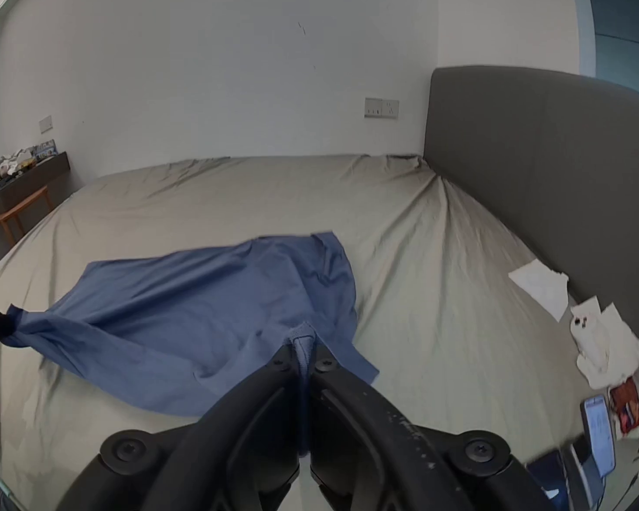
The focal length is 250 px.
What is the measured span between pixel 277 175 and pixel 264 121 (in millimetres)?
371

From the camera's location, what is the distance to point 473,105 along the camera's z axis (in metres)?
0.68

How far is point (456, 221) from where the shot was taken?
655 mm

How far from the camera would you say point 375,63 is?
921 mm

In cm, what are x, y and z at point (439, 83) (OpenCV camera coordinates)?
(55.9, -77.2, 86.3)

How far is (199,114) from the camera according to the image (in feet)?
3.30

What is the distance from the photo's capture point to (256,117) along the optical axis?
1.05 meters

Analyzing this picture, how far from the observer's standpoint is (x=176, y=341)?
32.7 cm

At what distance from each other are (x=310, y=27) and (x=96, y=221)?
1.22 metres

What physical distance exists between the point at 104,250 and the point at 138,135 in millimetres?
906

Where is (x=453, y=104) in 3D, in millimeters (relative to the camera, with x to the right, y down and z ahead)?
(566, -612, 803)

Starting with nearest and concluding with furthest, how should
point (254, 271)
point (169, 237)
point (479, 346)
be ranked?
point (479, 346) < point (254, 271) < point (169, 237)

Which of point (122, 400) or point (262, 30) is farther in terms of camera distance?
point (262, 30)

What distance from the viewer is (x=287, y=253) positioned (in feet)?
1.58

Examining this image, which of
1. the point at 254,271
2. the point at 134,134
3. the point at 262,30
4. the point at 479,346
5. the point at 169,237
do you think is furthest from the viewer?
the point at 134,134

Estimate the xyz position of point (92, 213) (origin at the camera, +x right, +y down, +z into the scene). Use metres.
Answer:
(-0.917, -0.154, 0.708)

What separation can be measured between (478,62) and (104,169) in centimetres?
203.6

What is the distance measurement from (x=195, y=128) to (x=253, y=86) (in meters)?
0.37

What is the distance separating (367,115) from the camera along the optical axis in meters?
1.08

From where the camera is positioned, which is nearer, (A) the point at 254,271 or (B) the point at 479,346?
(B) the point at 479,346

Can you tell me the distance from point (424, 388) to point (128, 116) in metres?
1.64

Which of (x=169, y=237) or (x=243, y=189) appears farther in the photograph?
(x=243, y=189)

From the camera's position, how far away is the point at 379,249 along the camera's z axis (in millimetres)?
548
